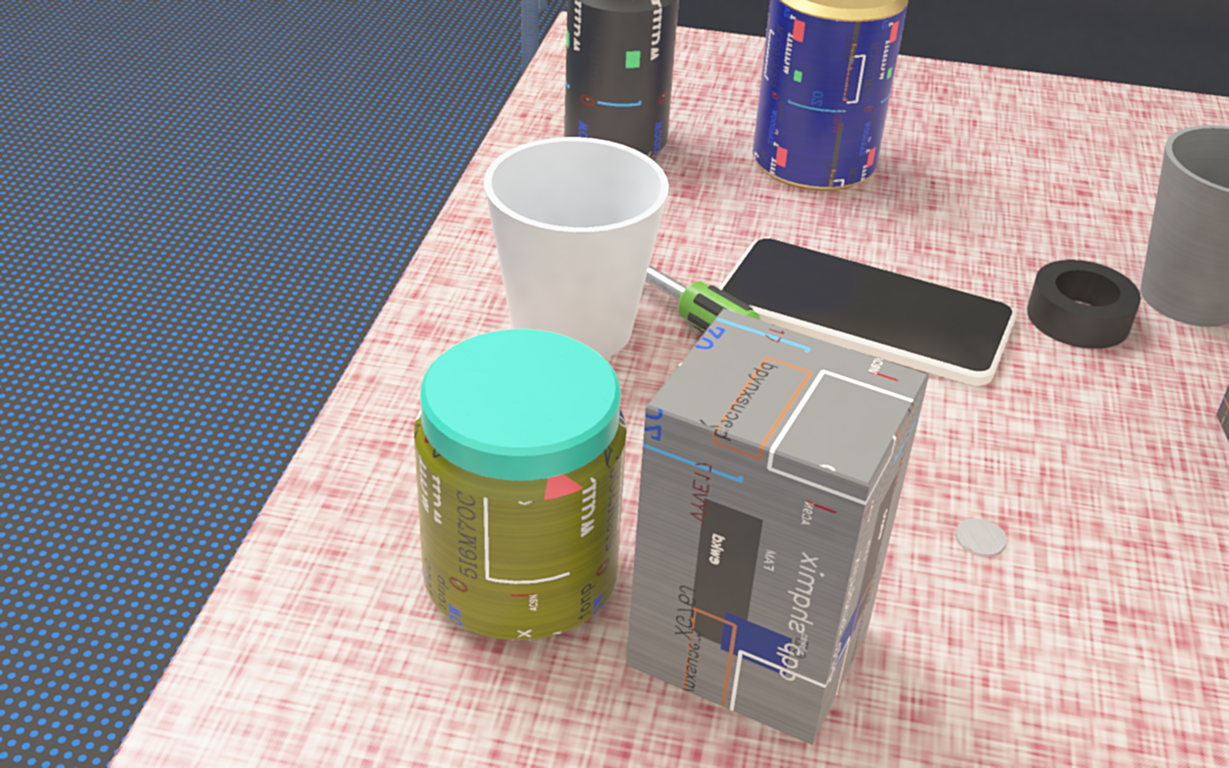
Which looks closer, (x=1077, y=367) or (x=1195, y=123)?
(x=1077, y=367)

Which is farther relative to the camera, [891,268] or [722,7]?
[722,7]

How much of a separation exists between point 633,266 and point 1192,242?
0.279 metres

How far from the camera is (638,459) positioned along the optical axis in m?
0.592

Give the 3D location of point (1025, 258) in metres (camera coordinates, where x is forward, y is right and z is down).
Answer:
(0.733, 0.223, -0.068)

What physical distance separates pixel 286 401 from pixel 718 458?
1333 mm

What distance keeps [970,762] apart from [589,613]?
0.480 ft

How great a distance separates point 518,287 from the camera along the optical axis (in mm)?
620

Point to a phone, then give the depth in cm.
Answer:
[874, 310], 67.4 cm

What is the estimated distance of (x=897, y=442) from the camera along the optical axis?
42.4 cm

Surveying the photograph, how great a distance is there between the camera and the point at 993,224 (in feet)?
2.492

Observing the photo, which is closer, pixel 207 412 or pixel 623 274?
pixel 623 274

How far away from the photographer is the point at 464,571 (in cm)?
48.6

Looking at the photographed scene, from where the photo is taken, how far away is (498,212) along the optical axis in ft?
1.959

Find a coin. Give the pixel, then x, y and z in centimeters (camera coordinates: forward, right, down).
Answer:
[980, 538], at (56.0, 15.2, 6.4)

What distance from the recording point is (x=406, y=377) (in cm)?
62.9

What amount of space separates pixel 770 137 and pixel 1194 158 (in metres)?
0.224

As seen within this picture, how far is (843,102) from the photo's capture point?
74.0cm

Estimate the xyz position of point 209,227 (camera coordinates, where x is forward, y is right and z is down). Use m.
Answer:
(1.982, -0.592, -0.230)
